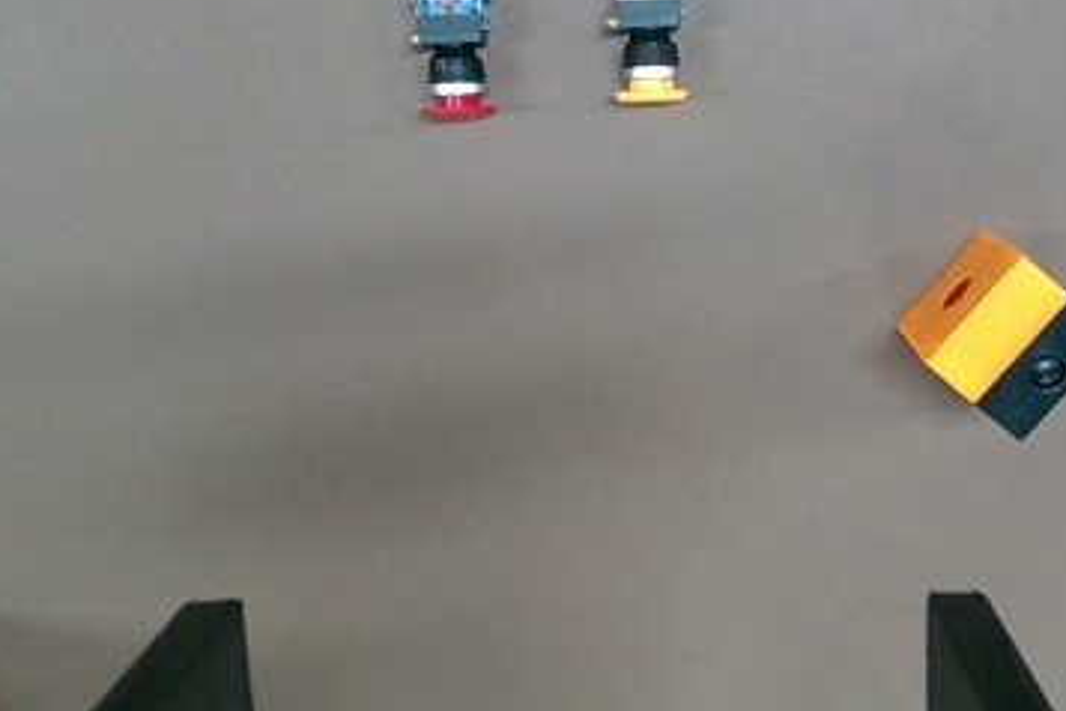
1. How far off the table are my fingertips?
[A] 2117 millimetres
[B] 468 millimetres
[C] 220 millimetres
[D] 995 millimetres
[B]
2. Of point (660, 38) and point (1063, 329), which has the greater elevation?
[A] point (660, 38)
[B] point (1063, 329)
[B]
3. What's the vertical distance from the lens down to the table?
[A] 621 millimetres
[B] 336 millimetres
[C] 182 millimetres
[A]
